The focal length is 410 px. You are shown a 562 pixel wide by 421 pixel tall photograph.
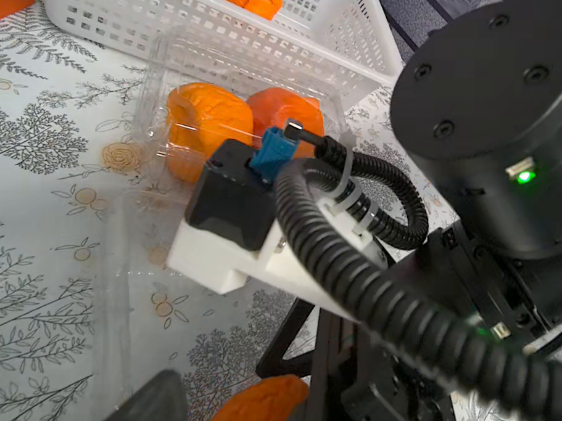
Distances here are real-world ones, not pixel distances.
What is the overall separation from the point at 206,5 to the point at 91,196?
0.526 ft

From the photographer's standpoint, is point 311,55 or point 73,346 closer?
point 73,346

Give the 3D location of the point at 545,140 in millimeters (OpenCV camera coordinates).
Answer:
(63, -15, 87)

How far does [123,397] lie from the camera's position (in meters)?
0.265

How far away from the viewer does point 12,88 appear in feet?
1.138

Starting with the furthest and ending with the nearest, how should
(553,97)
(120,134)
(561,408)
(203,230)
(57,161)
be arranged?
(120,134) → (57,161) → (203,230) → (553,97) → (561,408)

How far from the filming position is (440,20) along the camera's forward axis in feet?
2.310

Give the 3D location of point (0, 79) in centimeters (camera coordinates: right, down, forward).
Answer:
(-19.4, -9.2, 34.7)

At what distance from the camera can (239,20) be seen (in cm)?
35.1

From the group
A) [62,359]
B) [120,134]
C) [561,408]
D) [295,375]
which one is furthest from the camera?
[120,134]

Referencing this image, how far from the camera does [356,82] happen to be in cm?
40.3

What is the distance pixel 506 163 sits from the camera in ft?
0.301

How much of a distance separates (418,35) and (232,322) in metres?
0.657

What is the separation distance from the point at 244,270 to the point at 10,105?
0.264 m

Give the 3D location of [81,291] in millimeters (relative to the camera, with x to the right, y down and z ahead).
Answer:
(-110, 41, 287)

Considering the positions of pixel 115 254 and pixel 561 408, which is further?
pixel 115 254

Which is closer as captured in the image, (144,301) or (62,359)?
(62,359)

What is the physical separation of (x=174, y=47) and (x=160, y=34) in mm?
17

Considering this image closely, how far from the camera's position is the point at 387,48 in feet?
1.472

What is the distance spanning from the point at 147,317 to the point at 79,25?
0.242 meters

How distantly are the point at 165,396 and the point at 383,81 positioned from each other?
35.4 cm

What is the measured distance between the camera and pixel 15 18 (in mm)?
384

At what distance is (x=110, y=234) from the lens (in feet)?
1.029
